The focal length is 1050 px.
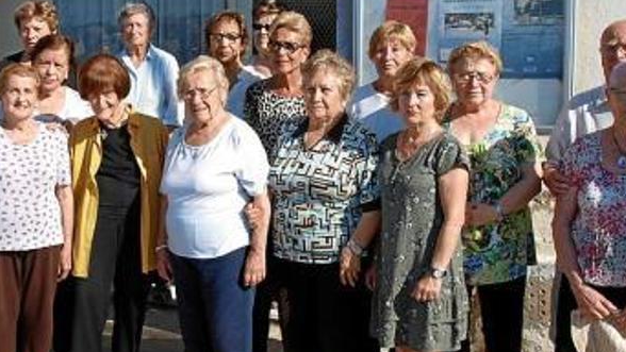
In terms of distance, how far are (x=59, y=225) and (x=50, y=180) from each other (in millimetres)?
220

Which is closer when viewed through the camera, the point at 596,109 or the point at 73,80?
the point at 596,109

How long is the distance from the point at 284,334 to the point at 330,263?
51cm

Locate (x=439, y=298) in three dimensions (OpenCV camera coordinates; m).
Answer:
(0.48, 0.47, 4.03)

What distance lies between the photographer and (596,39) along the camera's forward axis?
5619 millimetres

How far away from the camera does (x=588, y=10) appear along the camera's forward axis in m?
5.63

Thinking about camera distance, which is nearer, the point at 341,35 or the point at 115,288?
the point at 115,288

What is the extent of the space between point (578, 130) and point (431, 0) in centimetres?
170

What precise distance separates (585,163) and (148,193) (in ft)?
6.41

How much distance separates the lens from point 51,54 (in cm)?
491

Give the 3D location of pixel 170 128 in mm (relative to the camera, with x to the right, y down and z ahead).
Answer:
(-782, -264, 5772)

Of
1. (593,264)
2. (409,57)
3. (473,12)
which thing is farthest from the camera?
(473,12)

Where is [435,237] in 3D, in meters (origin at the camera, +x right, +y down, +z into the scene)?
(0.47, 0.24, 4.02)

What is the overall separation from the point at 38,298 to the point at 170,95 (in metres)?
1.60

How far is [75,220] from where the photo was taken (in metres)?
4.80

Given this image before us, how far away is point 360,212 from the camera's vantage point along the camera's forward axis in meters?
4.28

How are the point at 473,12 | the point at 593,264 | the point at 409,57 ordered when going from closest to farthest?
the point at 593,264 → the point at 409,57 → the point at 473,12

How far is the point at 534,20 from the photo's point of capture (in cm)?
562

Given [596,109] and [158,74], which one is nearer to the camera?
[596,109]

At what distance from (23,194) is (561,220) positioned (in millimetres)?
2294

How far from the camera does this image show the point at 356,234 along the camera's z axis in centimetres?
426

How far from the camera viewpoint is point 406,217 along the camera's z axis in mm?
4019

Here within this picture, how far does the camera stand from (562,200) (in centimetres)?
400
